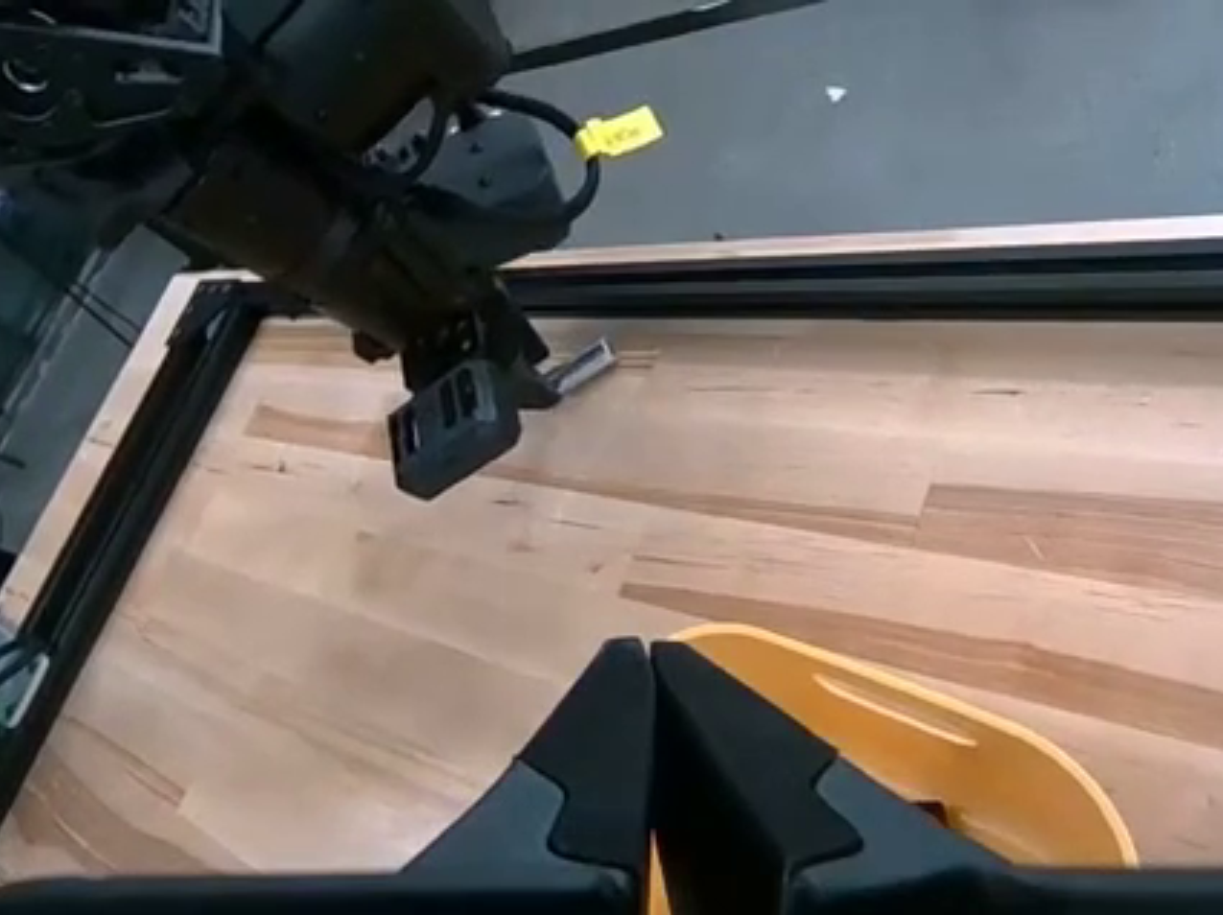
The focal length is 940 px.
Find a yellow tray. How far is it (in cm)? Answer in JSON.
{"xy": [939, 749], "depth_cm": 25.8}
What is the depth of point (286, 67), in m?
0.29
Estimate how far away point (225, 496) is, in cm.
62.3
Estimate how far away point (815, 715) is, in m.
0.29
